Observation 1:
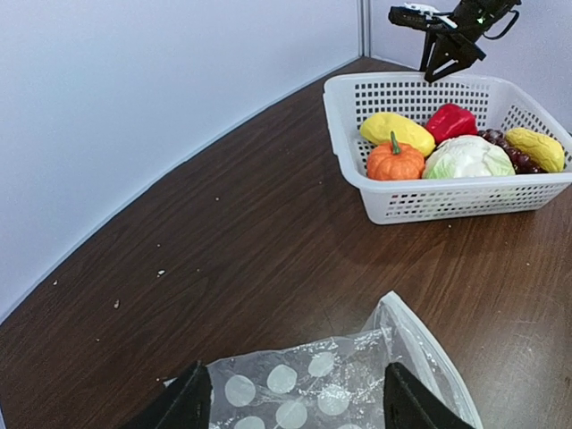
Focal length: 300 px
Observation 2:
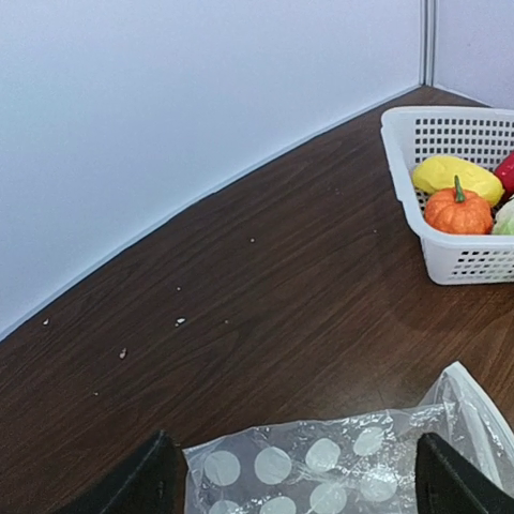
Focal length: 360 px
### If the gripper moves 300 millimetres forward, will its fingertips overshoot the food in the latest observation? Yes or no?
No.

